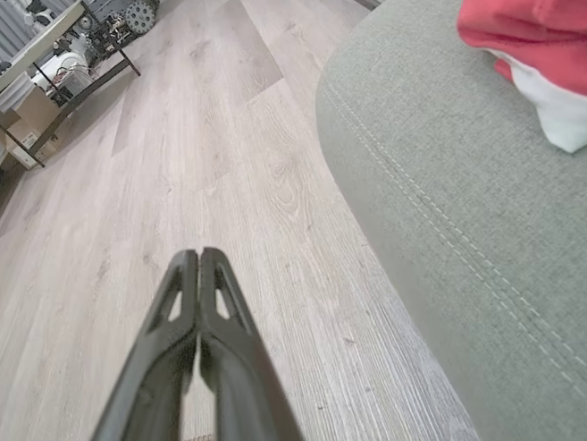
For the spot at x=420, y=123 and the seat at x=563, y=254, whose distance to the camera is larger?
spot at x=420, y=123
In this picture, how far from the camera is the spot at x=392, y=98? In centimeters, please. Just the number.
37.0
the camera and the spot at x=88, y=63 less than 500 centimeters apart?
Yes
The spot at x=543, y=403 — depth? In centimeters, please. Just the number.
22.2
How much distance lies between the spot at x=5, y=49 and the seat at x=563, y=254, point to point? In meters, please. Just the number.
3.762
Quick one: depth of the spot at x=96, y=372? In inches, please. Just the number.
34.7
